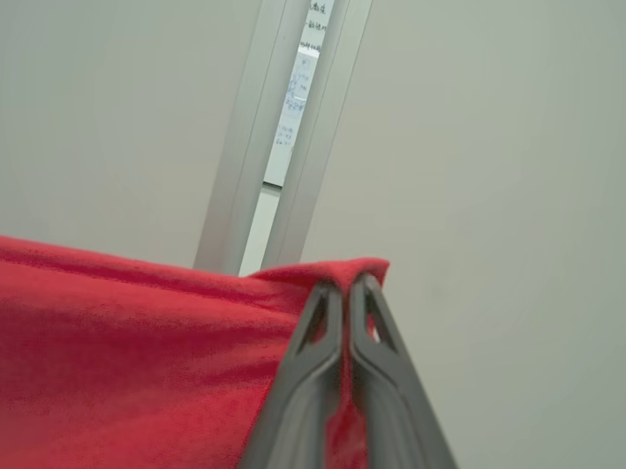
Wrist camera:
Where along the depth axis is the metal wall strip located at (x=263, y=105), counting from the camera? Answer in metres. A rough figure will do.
0.37 m
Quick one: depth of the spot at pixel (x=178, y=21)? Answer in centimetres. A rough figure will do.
37 cm
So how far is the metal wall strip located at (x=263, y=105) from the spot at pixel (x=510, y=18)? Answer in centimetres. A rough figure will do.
22 cm
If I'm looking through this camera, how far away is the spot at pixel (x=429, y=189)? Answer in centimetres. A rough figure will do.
37 cm
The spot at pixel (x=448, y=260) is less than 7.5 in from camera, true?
no
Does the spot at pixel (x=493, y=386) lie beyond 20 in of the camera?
no
